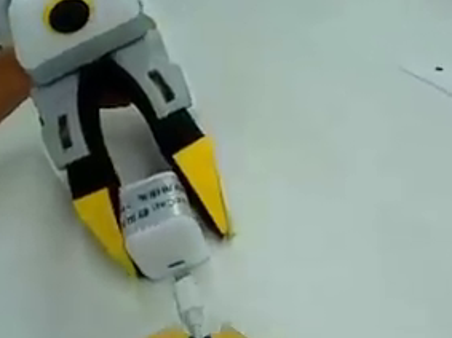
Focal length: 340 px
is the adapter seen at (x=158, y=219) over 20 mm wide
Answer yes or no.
Yes.
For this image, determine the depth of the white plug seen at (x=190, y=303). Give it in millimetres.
136 mm.
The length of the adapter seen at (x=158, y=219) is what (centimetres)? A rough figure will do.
5 cm.
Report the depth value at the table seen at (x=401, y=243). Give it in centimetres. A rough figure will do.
13 cm.
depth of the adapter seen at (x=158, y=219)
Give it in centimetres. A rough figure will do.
14 cm.
